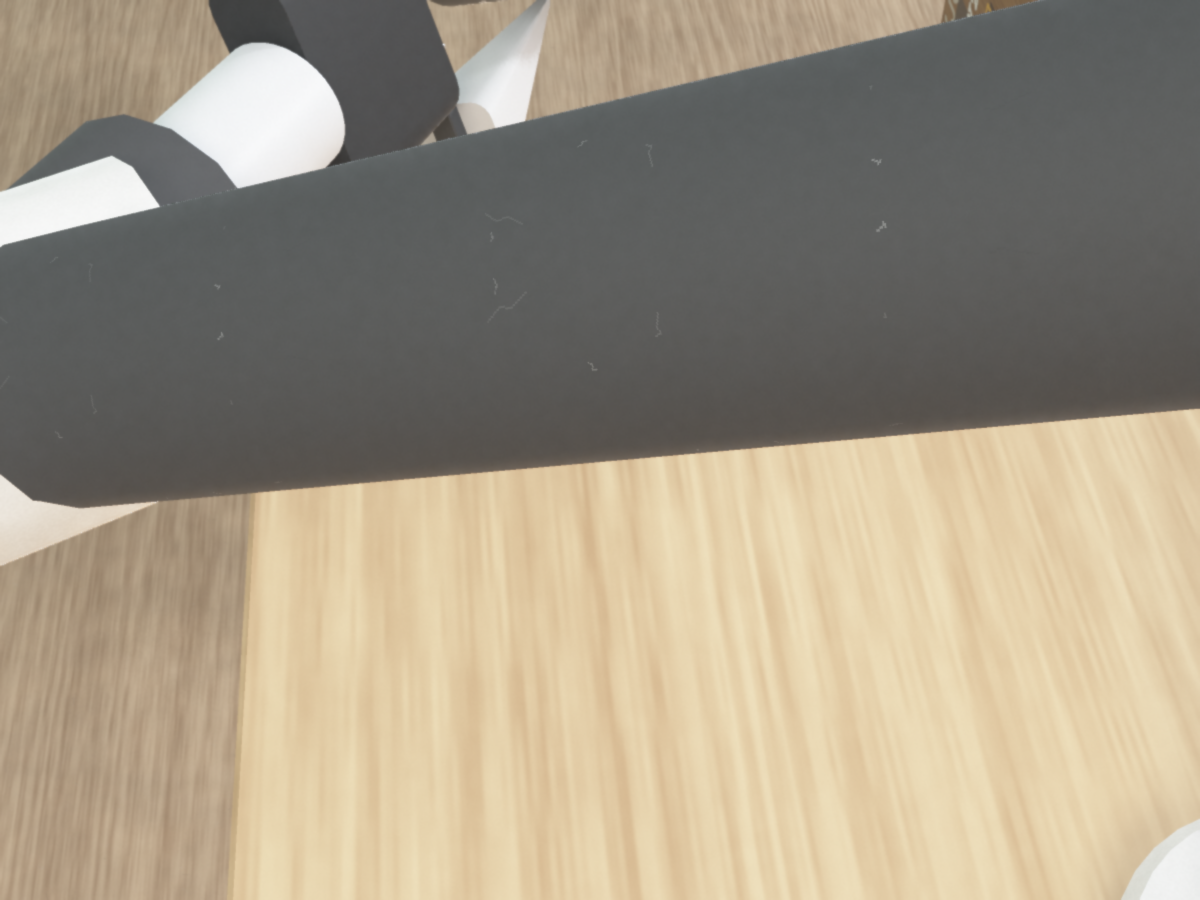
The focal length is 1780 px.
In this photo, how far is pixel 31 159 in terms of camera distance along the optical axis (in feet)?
5.919

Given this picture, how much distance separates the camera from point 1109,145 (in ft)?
0.767

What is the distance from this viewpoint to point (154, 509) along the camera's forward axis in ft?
4.880

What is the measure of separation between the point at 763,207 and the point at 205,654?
1186 millimetres

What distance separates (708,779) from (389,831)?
0.304 ft

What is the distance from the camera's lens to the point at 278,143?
0.478 meters

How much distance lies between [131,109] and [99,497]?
1.568m

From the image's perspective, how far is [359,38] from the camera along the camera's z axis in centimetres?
51.7

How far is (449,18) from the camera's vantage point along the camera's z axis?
1994 mm

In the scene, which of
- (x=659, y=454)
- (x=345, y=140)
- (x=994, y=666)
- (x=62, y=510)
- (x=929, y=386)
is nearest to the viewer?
(x=929, y=386)

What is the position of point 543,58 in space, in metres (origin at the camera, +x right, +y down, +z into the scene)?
(-0.062, -0.427, 1.945)

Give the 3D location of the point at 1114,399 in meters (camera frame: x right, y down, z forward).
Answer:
(0.074, -0.007, 0.255)

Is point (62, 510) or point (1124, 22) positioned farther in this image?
point (62, 510)

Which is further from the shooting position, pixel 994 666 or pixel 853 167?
pixel 994 666

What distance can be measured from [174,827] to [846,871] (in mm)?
883

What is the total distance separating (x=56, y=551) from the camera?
1454mm

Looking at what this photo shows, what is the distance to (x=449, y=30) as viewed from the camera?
6.488 ft

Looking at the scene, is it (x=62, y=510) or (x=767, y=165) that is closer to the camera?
(x=767, y=165)

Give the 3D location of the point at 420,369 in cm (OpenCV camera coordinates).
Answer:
(-3.1, -1.4, 30.9)

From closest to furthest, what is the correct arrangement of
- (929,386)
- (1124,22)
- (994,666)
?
(1124,22)
(929,386)
(994,666)

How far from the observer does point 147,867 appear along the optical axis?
49.55 inches

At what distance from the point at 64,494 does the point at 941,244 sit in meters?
0.220

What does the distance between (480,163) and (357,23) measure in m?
0.229
